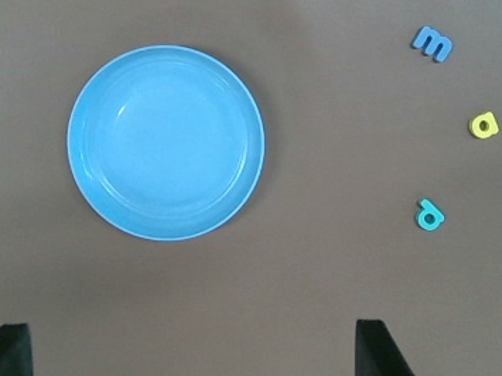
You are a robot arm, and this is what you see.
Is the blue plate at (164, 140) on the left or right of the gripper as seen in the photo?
left
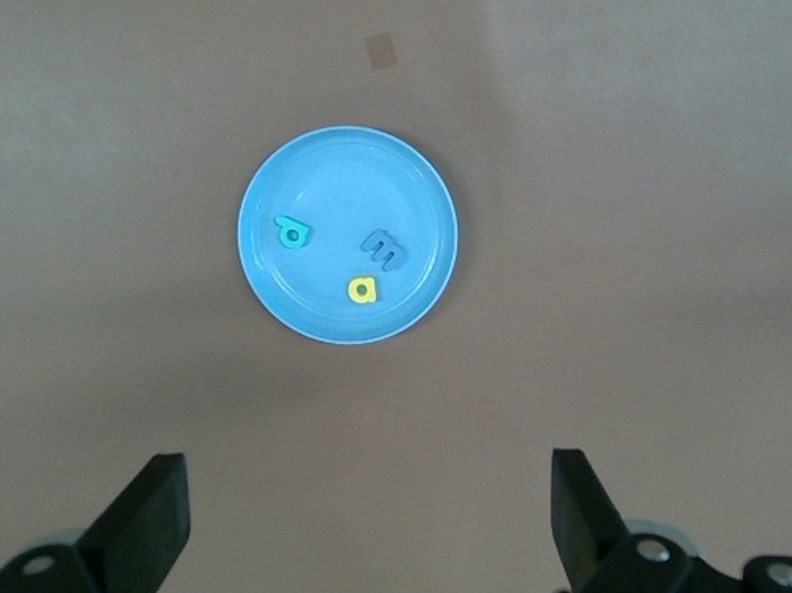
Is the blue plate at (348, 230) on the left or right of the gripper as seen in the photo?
left
